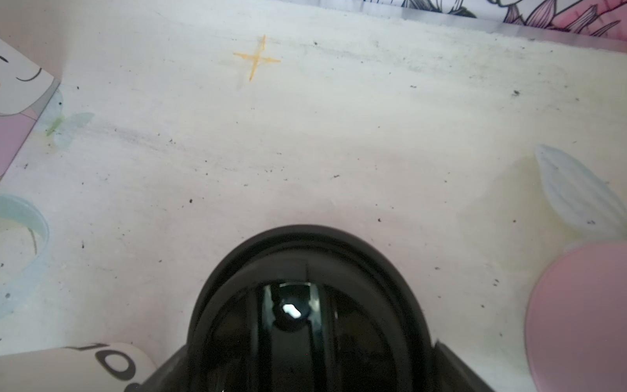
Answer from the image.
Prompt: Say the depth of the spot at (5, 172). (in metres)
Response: about 0.183 m

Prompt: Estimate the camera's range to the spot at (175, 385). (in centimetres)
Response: about 7.4 cm

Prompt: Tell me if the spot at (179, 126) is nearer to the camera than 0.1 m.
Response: no

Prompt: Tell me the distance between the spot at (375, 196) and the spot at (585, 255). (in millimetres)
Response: about 110 mm

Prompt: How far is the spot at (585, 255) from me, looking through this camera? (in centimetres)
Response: about 13.5 cm

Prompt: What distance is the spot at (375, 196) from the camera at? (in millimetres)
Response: about 163 mm

